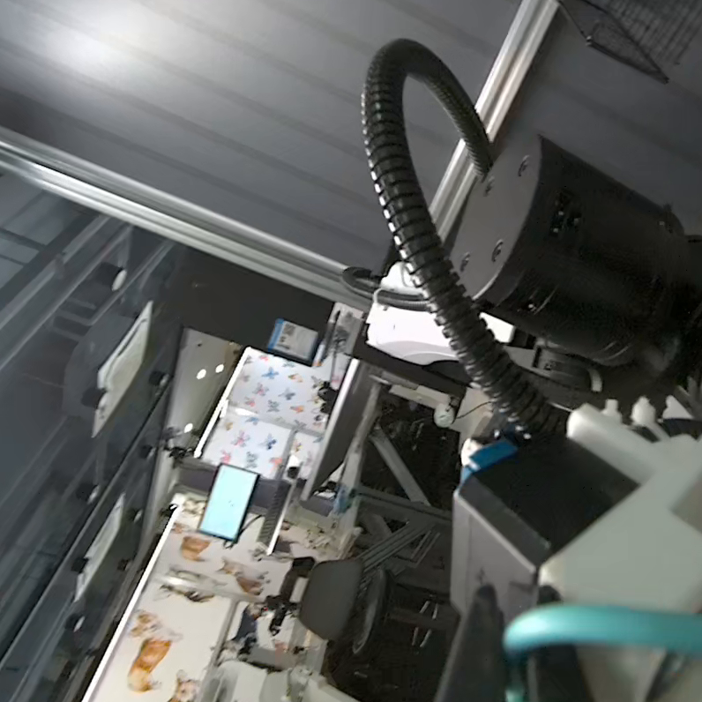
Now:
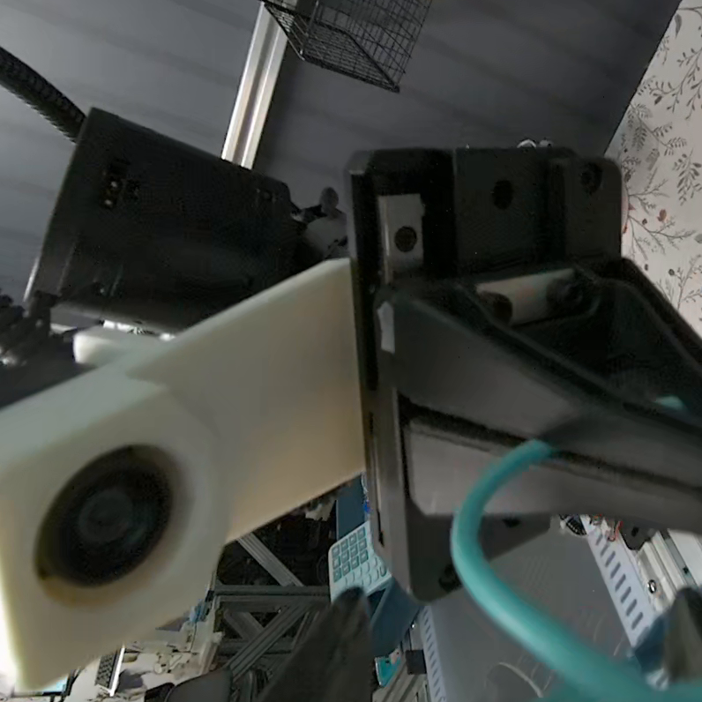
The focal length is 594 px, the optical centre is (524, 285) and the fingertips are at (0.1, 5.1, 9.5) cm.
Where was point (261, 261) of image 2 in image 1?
[647, 289]
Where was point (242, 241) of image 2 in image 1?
[640, 271]
